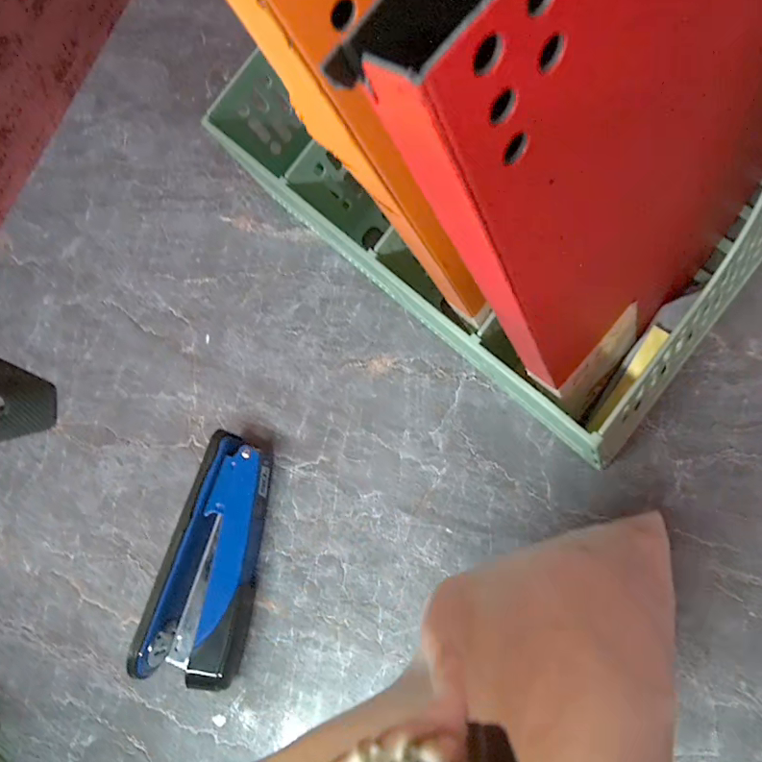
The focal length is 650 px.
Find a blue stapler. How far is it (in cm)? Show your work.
Position in the image: (193, 626)
Endpoints: (168, 551), (256, 576)
Size in the image = sqrt((256 - 168)^2 + (576 - 551)^2) = 91 px
Physical size: about 5.8 cm
Distance from the camera = focal length * physical size / size in the image = 650 * 5.8 / 91 = 41.4 cm
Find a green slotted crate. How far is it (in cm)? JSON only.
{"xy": [251, 122], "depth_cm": 43.9}
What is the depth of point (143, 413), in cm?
49.5
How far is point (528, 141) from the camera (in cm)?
15.4
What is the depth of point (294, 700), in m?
0.418
